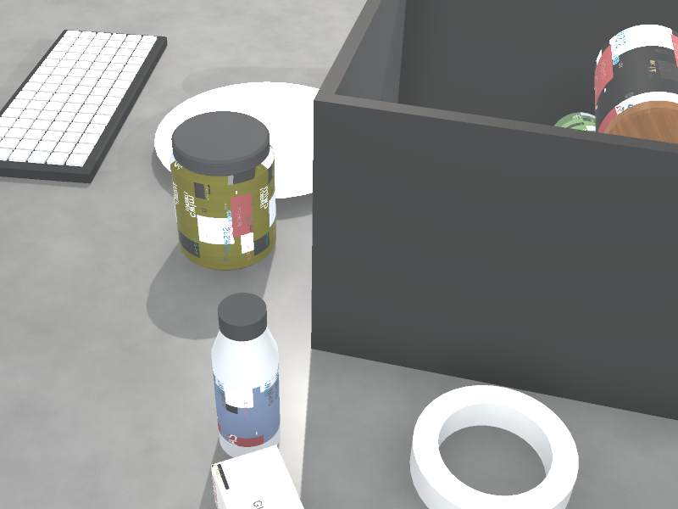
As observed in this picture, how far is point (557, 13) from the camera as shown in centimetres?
75.5

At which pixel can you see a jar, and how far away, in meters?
(224, 189), 0.679 meters

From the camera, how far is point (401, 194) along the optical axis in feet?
1.836

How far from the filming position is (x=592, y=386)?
625 mm

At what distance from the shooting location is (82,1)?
3.805 feet

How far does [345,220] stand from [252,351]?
115mm

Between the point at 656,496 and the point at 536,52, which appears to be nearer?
the point at 656,496

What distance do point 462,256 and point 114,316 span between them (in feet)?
0.959

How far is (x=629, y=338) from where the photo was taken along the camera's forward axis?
0.589 m

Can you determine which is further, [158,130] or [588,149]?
[158,130]

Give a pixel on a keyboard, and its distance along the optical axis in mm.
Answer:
[75, 104], 915 mm

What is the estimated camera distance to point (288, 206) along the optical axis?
81.4 cm

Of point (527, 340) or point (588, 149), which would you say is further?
point (527, 340)

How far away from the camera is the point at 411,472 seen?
1.905 ft

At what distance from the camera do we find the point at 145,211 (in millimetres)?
802

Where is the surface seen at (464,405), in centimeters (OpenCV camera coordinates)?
(8.8, 10.5, 60.0)

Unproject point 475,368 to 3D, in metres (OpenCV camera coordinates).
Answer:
(0.102, 0.085, 0.642)

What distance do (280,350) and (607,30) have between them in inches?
15.77

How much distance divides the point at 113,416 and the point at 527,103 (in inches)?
18.64
